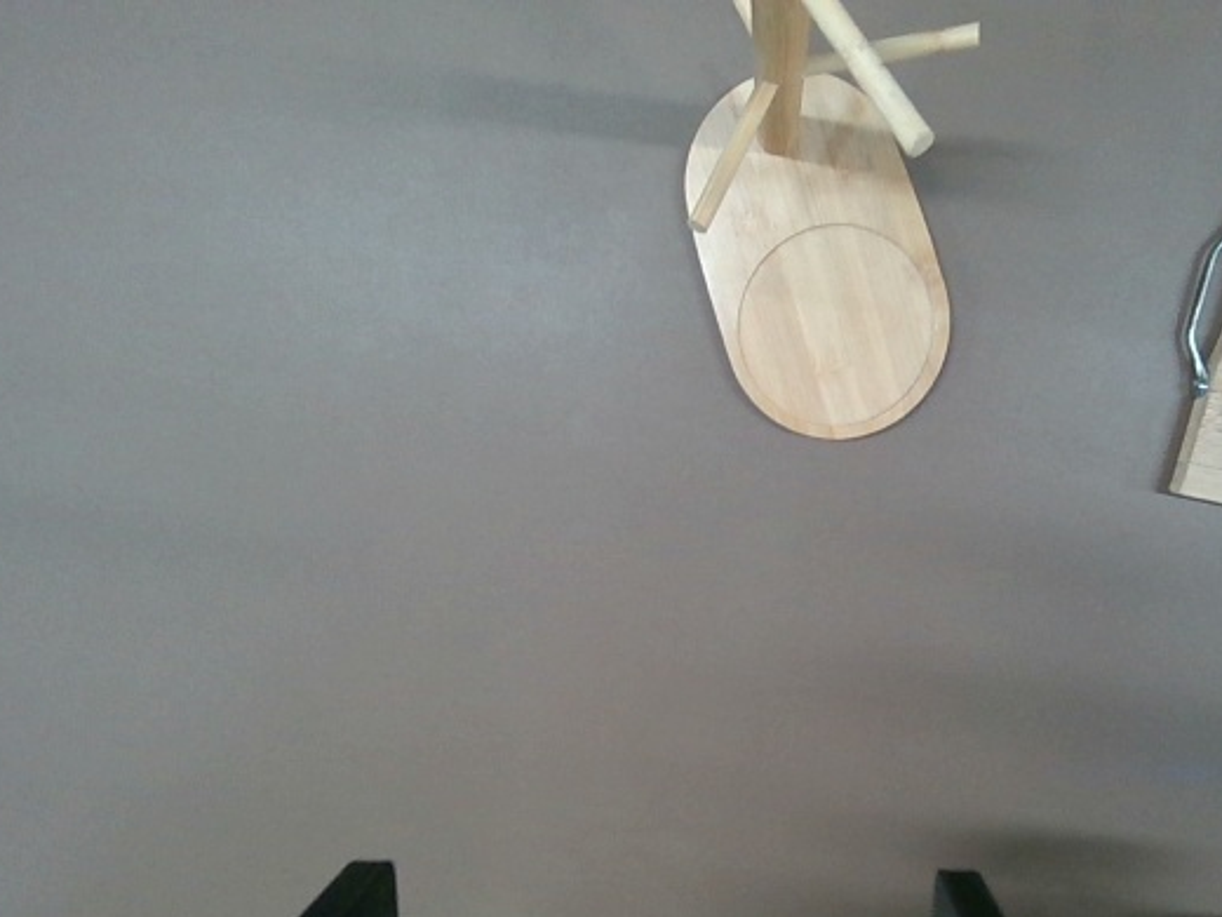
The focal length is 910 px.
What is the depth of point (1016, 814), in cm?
62.7
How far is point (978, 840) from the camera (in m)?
0.632
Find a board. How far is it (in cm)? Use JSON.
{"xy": [818, 257], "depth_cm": 55.1}
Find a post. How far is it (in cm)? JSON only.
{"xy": [788, 52], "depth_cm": 38.1}
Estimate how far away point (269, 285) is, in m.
0.577
